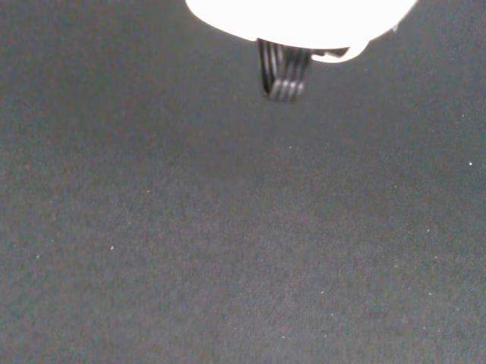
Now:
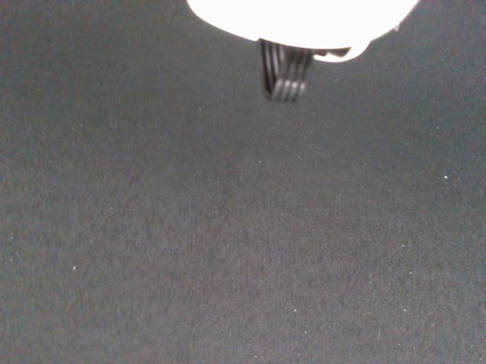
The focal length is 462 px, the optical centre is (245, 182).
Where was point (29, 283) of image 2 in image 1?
[68, 262]
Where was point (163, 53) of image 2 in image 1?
[200, 45]
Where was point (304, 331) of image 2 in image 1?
[331, 313]
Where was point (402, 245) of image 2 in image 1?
[428, 230]
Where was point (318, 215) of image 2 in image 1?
[346, 200]
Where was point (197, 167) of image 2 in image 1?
[230, 153]
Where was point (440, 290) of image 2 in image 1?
[465, 275]
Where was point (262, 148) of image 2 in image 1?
[292, 135]
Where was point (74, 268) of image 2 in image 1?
[111, 248]
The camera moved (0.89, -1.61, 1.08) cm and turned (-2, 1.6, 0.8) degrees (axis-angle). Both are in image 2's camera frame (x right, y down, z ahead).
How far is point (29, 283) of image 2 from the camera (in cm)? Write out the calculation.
Match in image 1: (68, 262)
Lens distortion: small
Without the rotation = (68, 262) rotated by (2, -1.6, -0.8) degrees = (55, 249)
Shift in y = 249 - 283 = -34 px
Pixels from centre = 249 - 182 = 67 px
Depth = (focal length × move down - pixels from centre × move ahead) / shift = (462 × (-1.61) - 67 × 1.08) / (-34) = (-743.82 - 72.36) / (-34) = -816.18 / (-34) = 24.0 cm
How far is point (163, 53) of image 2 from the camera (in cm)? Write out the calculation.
Match in image 1: (200, 45)
Lens distortion: small
Without the rotation = (200, 45) rotated by (2, -1.6, -0.8) degrees = (184, 28)
Shift in y = 28 - 53 = -25 px
Pixels from centre = 28 - 182 = -154 px
Depth = (focal length × move down - pixels from centre × move ahead) / shift = (462 × (-1.61) - (-154) × 1.08) / (-25) = (-743.82 - (-166.32)) / (-25) = -577.5 / (-25) = 23.1 cm
